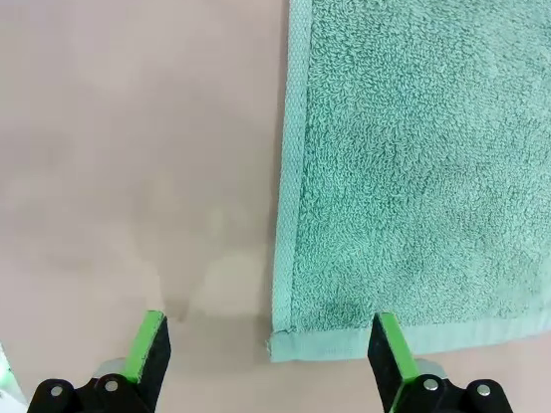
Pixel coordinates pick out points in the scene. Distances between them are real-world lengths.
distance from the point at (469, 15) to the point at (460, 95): 3.5 cm.
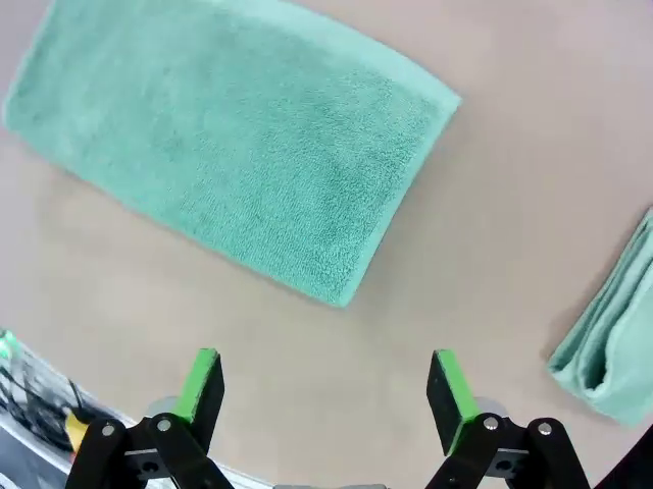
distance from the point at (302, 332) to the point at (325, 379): 4.7 cm.
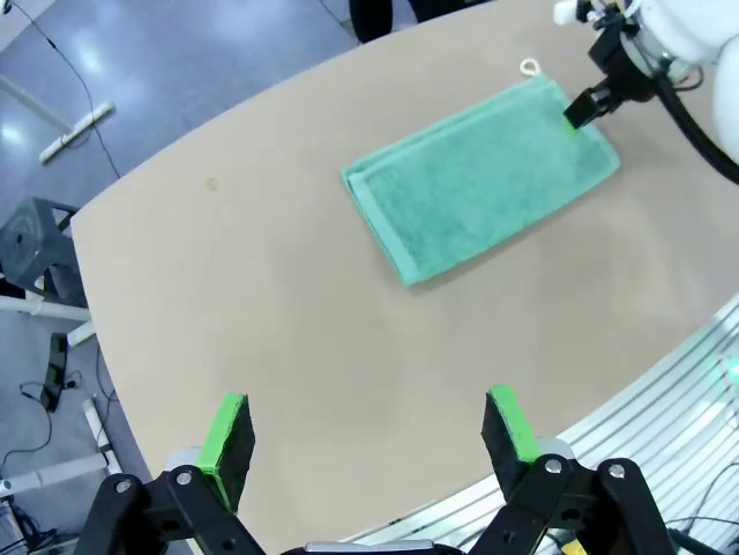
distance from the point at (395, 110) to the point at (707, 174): 50.7 cm.
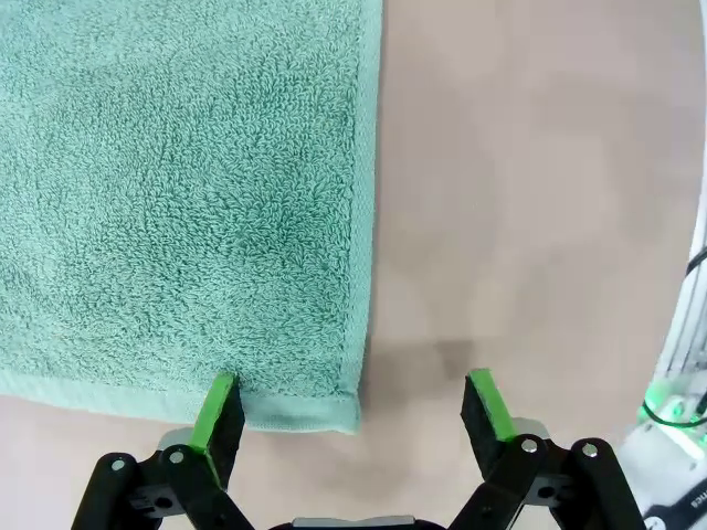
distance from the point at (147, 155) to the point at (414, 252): 9.6 cm.
